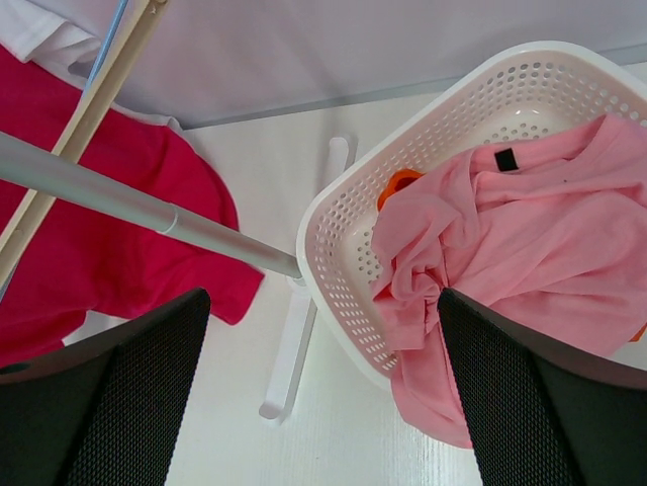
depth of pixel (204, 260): 54.8 centimetres
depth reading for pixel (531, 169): 35.2 centimetres
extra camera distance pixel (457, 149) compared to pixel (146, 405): 37.5 centimetres
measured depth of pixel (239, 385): 51.3 centimetres
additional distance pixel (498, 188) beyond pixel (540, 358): 26.7 centimetres
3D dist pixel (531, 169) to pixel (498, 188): 3.6 centimetres
